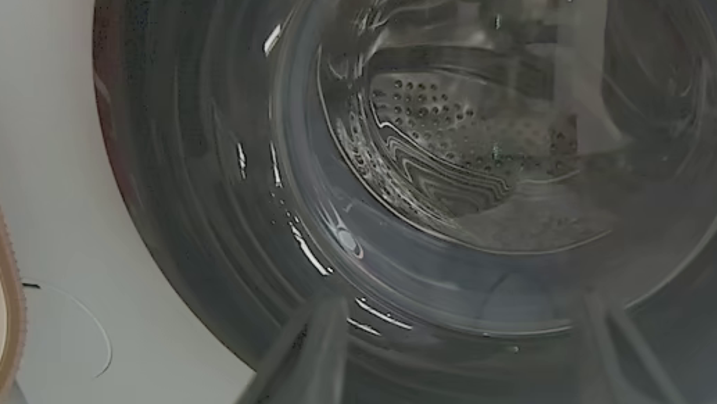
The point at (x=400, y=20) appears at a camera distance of 18.5 in.
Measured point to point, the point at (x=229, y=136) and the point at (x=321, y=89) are 3.1 in apart.
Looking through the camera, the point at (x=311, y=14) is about 18.0 in away.
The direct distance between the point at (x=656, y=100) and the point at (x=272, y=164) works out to 10.2 in.
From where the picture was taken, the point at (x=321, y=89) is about 19.8 in away.
